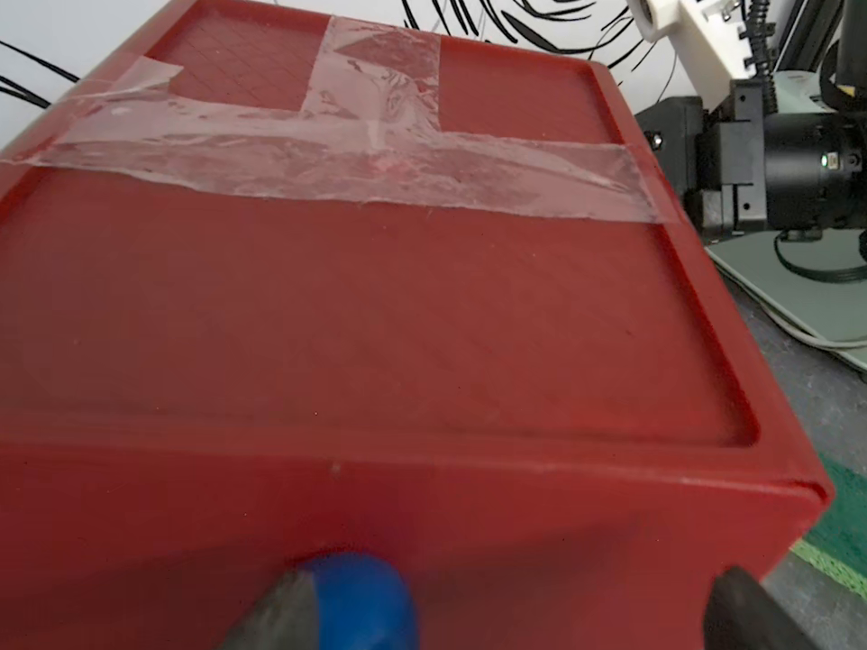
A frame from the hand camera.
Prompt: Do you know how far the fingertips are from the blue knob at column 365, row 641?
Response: The blue knob at column 365, row 641 is 26 mm away.

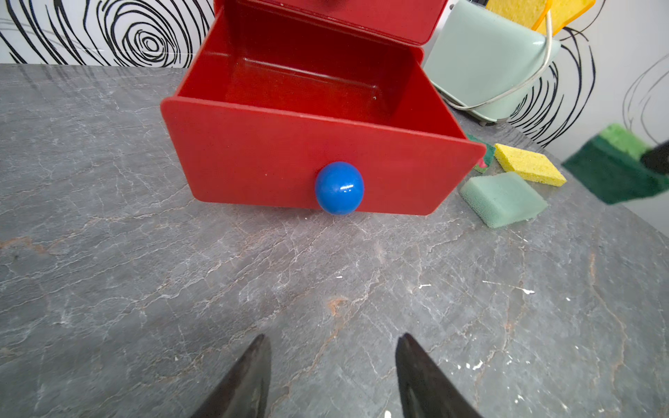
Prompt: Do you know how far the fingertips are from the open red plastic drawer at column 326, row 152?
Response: The open red plastic drawer at column 326, row 152 is 92 mm away.

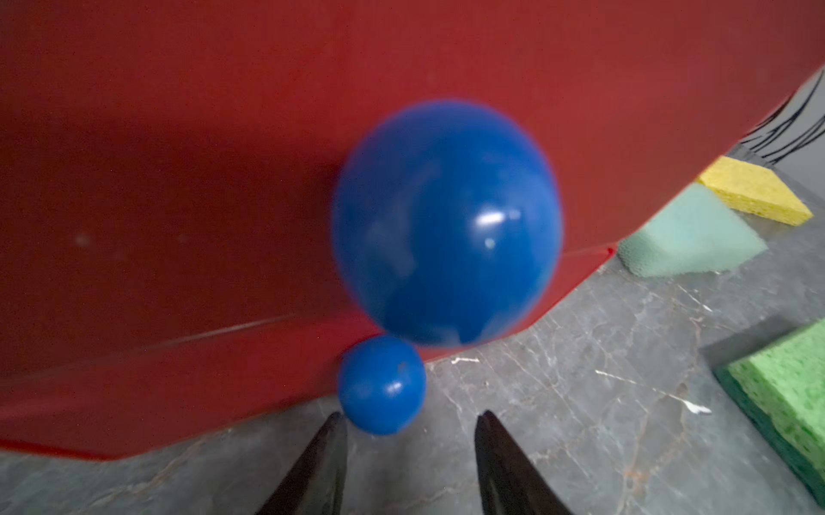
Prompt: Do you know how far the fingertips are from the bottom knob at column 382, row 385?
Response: The bottom knob at column 382, row 385 is 17 mm away.

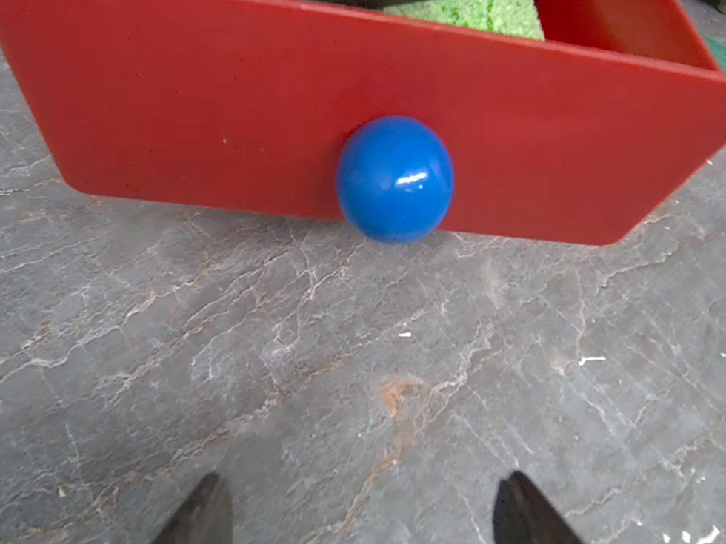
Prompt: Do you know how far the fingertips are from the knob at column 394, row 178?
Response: The knob at column 394, row 178 is 61 mm away.

